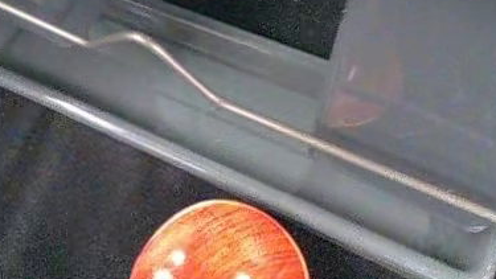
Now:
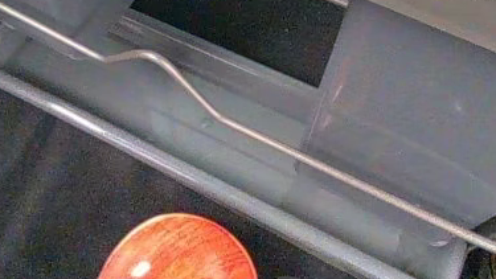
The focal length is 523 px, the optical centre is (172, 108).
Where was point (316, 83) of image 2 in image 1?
[328, 56]
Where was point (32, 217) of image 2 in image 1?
[32, 216]
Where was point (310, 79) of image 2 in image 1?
[322, 52]
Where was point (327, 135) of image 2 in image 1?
[342, 114]
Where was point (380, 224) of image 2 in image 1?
[407, 207]
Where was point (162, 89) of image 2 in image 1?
[165, 74]
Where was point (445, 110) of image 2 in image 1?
[478, 79]
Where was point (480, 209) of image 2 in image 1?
out of view
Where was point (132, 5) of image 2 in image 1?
out of view
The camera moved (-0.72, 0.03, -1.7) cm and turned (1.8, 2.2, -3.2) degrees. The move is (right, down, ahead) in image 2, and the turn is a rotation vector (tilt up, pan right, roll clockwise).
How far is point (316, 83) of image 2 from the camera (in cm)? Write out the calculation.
Same point in image 1: (328, 56)
Lens distortion: small
With the camera's turn undone = (328, 56) rotated by (-1.8, -2.2, 3.2) degrees = (308, 81)
Shift in x = 308 − 316 = -8 px, too small to triangulate
Depth by eye ≈ 26.0 cm
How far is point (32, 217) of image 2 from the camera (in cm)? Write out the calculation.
Same point in image 1: (32, 216)
Lens distortion: small
With the camera's turn undone = (32, 216) rotated by (-1.8, -2.2, 3.2) degrees = (3, 226)
Shift in x = 3 − 32 = -29 px
Pixels from centre = 3 − 172 = -169 px
Depth = (focal length × move right − pixels from centre × move ahead) ÷ shift = (523 × (-0.72) − (-169) × (-1.7)) ÷ (-29) = (-376.56 − 287.3) ÷ (-29) = -663.86 ÷ (-29) = 22.9 cm
